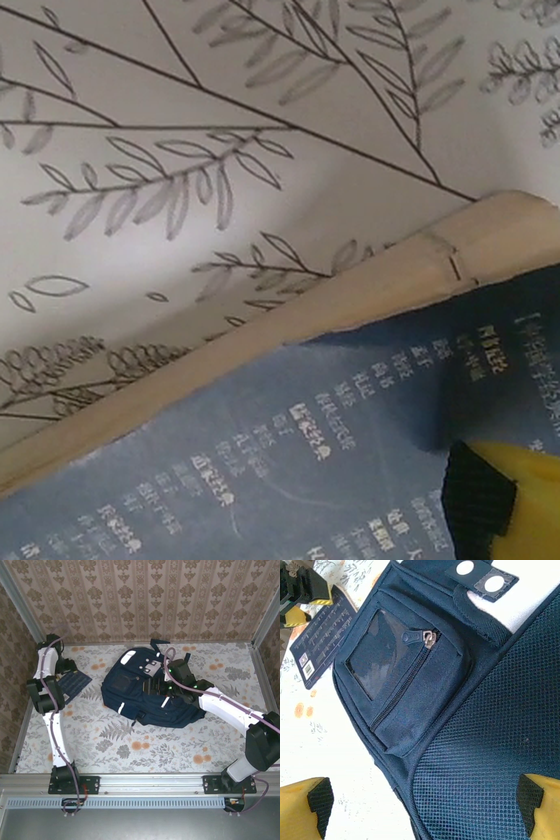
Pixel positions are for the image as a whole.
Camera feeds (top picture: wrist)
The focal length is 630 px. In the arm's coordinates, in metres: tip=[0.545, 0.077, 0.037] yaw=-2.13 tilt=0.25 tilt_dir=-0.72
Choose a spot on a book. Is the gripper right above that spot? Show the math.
Book: at (312, 469)
Where the gripper would land: (198, 459)
Gap right in the image ≈ 0.018 m
Gap up in the image ≈ -0.003 m
Image right, in the arm's axes = (cos(yaw), sin(yaw)) = (cos(-2.13), sin(-2.13)) = (-0.531, -0.848)
Image up, in the arm's axes = (-sin(yaw), cos(yaw)) = (0.848, -0.531)
Move = gap right * image right + gap up * image up = 0.018 * (-0.531, -0.848) + (-0.003) * (0.848, -0.531) = (-0.012, -0.014) m
Goal = tip + move = (0.545, 0.077) + (-0.012, -0.014) = (0.533, 0.063) m
Length of the move = sqrt((-0.012)^2 + (-0.014)^2) = 0.018 m
Lined up (within 0.02 m)? 0.018 < 0.02, so yes
